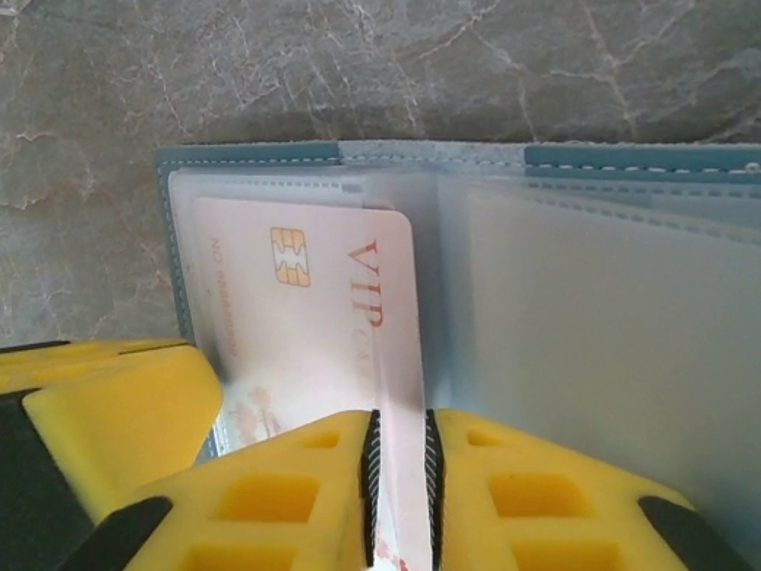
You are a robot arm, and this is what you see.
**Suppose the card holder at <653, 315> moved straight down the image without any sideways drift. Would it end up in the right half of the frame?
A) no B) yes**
B)

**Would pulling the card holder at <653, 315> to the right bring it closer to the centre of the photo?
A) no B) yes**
A)

